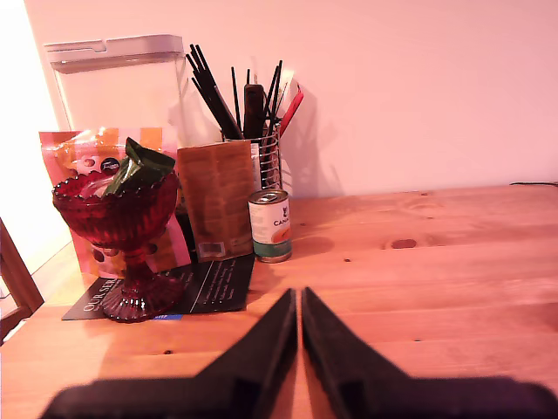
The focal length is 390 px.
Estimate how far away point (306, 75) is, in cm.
66.2
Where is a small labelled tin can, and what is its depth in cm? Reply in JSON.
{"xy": [268, 204], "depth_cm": 48.3}
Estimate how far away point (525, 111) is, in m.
0.67
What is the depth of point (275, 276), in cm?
50.9
